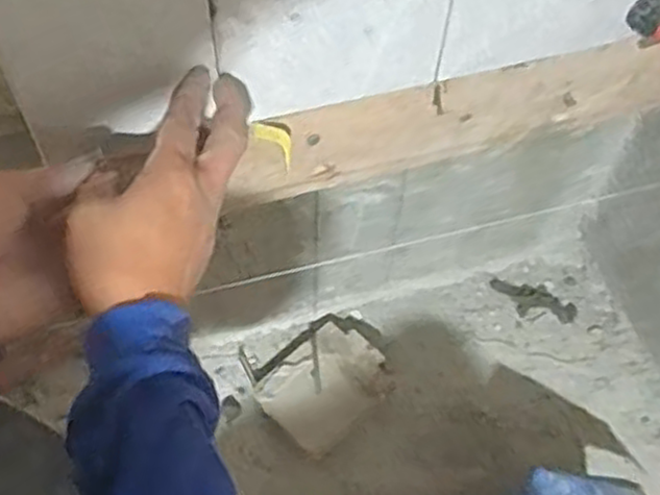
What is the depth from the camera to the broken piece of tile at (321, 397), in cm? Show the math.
Edges: (280, 428), (369, 340)
Actual size across the line of sight ≈ 12.6 cm
Size in the image = √((369 − 280)² + (428 − 340)²) = 125 px
Focal length ≈ 750 px
Distance = focal length × actual size / size in the image = 750 × 12.6 / 125 = 75.6 cm
